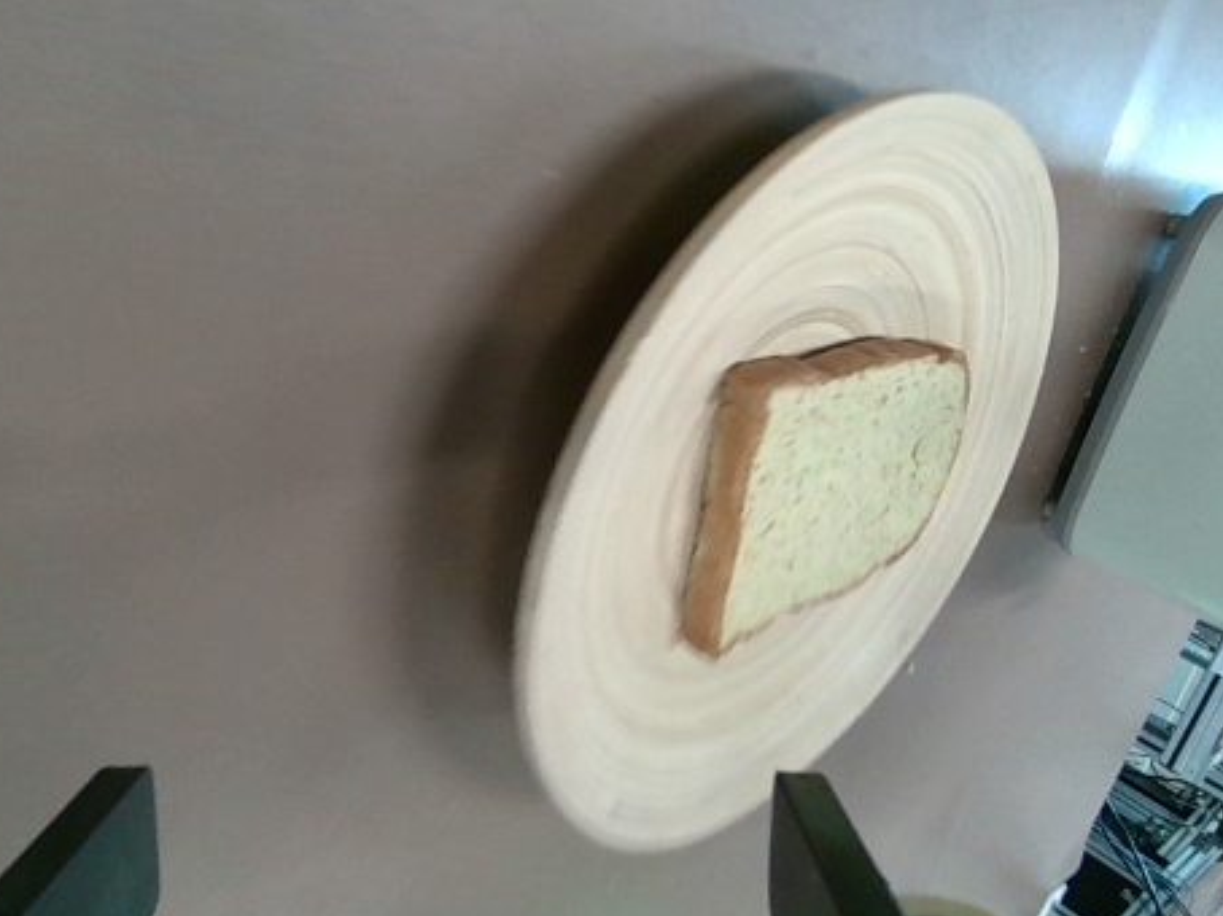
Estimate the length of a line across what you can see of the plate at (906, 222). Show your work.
Real size ≈ 28.0 cm
Opposite edges: (589, 833), (977, 100)
Size in pixels = √((977 − 589)² + (833 − 100)²) = 829 px
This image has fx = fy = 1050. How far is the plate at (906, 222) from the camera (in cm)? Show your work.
Distance from the camera = focal length × real size ÷ size in pixels = 1050 × 28.0 ÷ 829 = 35.5 cm
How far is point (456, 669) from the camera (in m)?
0.349
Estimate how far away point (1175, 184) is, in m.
0.599
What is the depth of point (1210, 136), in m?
0.606
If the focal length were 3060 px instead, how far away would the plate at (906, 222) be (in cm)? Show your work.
Distance from the camera = focal length × real size ÷ size in pixels = 3060 × 28.0 ÷ 829 = 103.4 cm
